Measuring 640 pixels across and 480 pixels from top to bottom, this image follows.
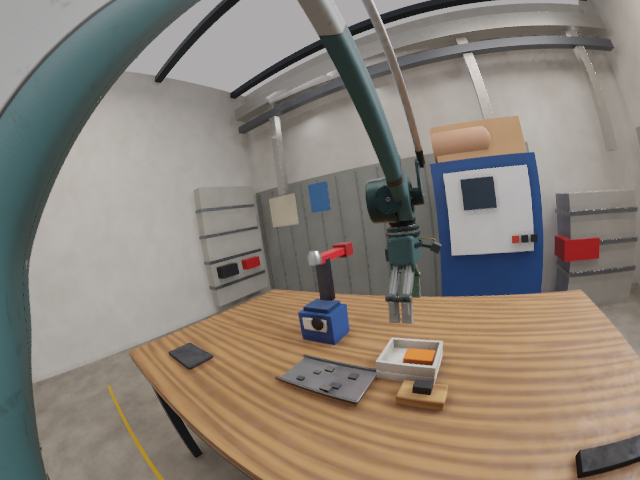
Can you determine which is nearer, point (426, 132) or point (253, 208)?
point (426, 132)

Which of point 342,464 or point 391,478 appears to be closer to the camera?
point 391,478

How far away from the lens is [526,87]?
6.313 ft

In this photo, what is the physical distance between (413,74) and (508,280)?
110.50 inches

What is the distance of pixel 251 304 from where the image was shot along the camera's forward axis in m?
1.555

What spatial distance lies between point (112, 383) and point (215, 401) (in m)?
2.285

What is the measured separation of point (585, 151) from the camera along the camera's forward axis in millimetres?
1648

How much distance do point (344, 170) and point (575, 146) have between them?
328.3cm

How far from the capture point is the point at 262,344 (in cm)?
99.4

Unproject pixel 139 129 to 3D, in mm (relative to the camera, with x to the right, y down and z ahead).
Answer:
(-2608, -1597, 2708)

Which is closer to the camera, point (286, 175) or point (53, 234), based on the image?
point (53, 234)

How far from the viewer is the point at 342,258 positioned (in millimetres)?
3813

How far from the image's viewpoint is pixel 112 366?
1.946 metres

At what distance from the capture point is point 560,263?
1.928 metres

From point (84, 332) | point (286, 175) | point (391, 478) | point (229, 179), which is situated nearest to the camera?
point (391, 478)

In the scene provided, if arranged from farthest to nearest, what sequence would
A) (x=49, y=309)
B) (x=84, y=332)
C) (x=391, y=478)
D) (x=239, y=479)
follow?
(x=84, y=332) → (x=49, y=309) → (x=239, y=479) → (x=391, y=478)

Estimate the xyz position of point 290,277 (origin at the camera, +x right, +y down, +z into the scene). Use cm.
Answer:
(-53.4, 67.9, 447.2)

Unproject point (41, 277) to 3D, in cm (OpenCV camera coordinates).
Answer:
(-322.8, 43.5, 156.3)

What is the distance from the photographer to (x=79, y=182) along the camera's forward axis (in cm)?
203.0

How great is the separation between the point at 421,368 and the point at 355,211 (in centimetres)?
308.1

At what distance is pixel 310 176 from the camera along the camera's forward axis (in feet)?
12.758

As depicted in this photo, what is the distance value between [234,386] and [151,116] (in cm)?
389.5

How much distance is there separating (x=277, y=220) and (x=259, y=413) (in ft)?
13.011
